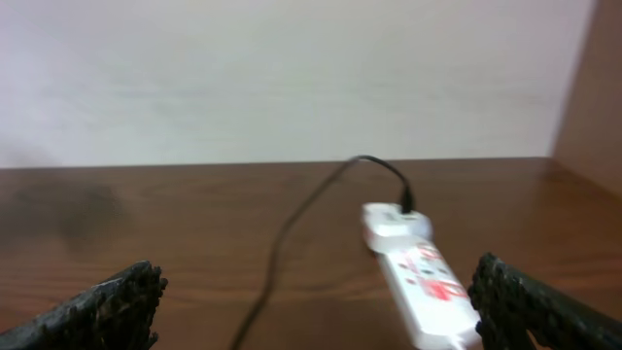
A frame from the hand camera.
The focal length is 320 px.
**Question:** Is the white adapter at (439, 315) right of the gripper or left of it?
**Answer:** Right

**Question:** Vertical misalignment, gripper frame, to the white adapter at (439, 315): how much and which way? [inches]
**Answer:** 6.3 inches down

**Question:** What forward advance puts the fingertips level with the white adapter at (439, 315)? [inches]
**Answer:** 5.2 inches

